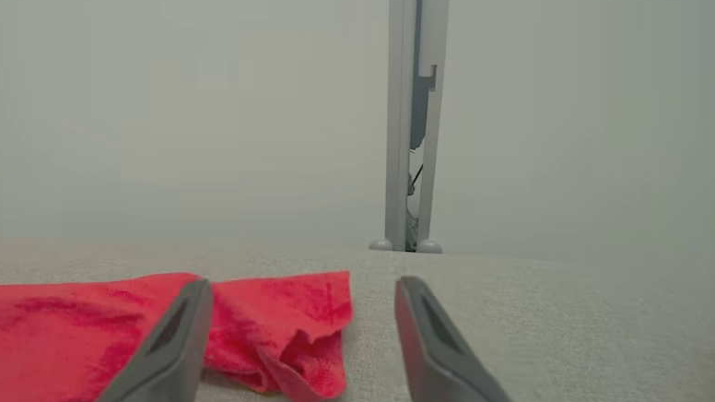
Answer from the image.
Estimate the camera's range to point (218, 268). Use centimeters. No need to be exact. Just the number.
39
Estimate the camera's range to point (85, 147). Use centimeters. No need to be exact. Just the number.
72
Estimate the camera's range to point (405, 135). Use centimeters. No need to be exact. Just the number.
68
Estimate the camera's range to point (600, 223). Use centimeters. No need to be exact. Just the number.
69
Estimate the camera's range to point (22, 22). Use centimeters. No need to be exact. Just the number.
65
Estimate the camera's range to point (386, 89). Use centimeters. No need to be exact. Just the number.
66
